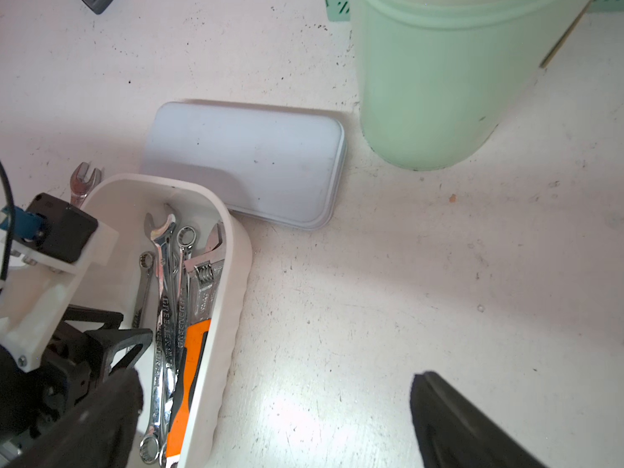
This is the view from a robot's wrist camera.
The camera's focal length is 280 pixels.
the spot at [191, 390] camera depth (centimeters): 23.1
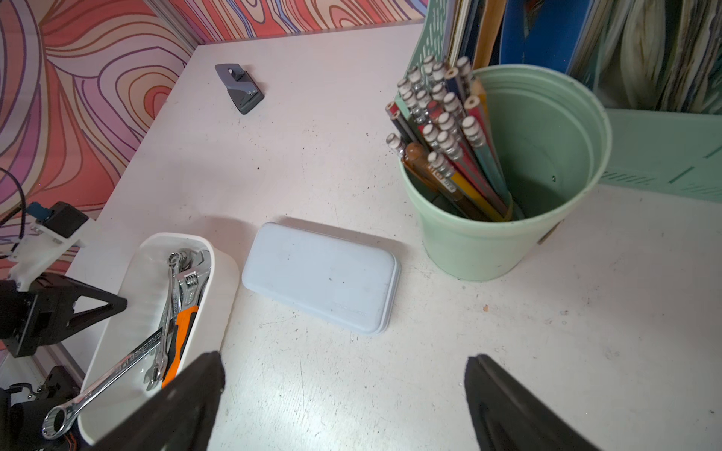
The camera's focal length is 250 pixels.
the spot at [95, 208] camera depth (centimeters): 61.4
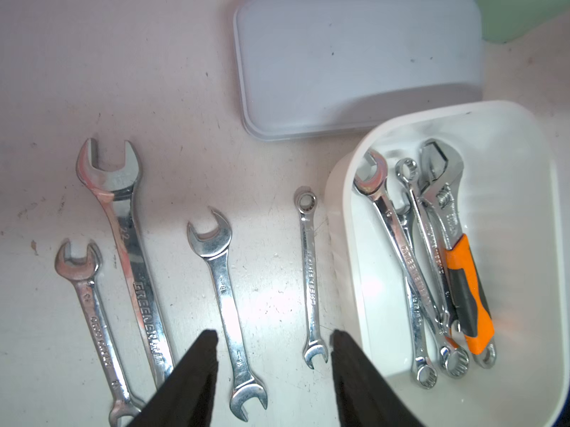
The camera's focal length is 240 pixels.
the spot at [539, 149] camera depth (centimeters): 18.8
